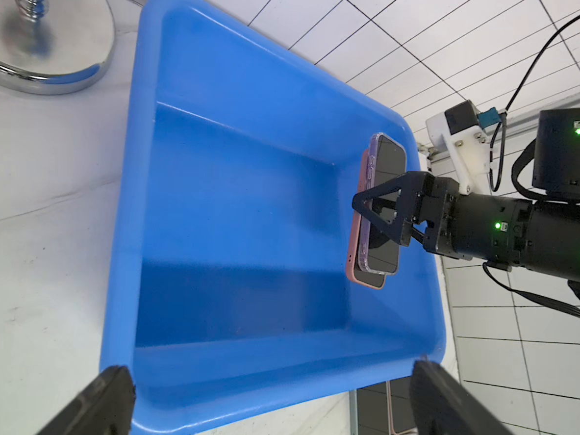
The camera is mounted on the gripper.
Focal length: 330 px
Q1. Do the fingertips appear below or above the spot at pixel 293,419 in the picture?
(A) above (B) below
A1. A

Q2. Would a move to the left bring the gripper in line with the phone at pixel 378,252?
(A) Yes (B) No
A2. B

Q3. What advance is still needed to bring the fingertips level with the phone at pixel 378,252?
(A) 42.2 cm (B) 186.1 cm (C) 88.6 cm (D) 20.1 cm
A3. D

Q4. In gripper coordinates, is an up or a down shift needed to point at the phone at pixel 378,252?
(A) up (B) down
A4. B

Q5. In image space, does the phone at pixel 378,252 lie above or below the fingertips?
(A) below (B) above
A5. B

